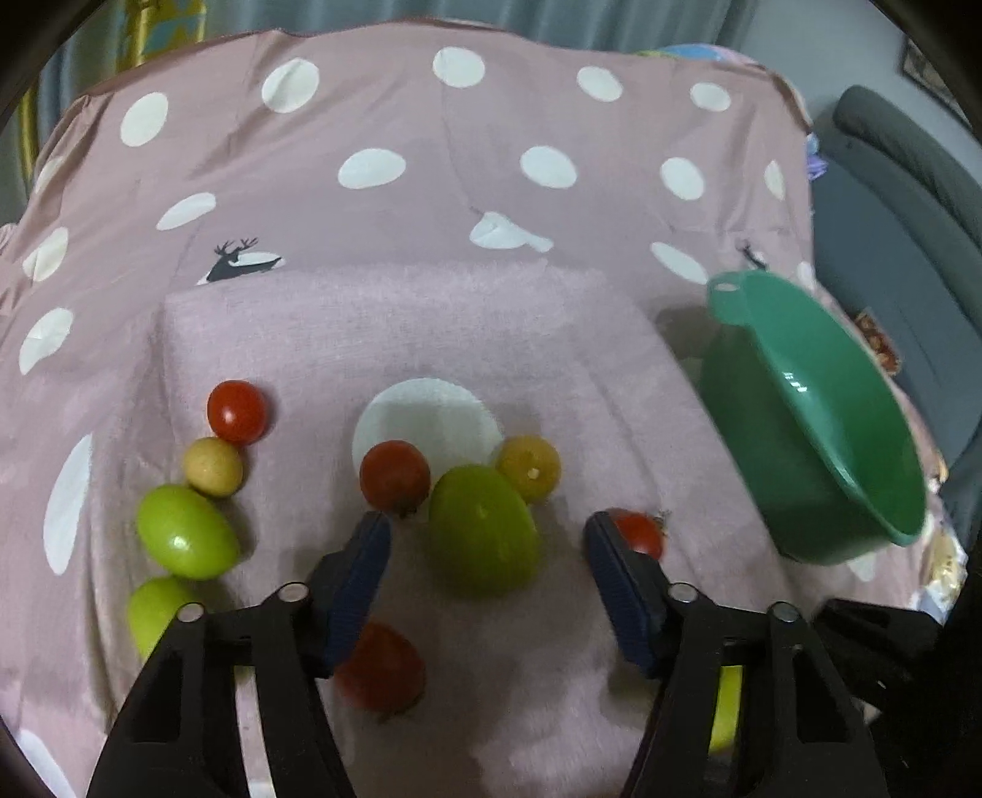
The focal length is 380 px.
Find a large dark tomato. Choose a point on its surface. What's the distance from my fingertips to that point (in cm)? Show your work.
Where the fingertips would meet: at (487, 517), depth ≈ 13.1 cm
Large dark tomato: at (393, 475), depth ≈ 13.3 cm
Ahead = object depth - fingertip depth = 13.3 - 13.1 = 0.2 cm
Right of the fingertips ≈ -3.4 cm
Down from the fingertips ≈ -1.4 cm
Total distance = √(ahead² + right² + down²) = √(0.2² + (-3.4)² + (-1.4)²) = 3.7 cm
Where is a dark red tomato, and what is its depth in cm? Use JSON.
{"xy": [237, 406], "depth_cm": 13.4}
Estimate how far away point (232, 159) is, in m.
0.27
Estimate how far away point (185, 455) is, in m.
0.12
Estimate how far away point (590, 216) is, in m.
0.34
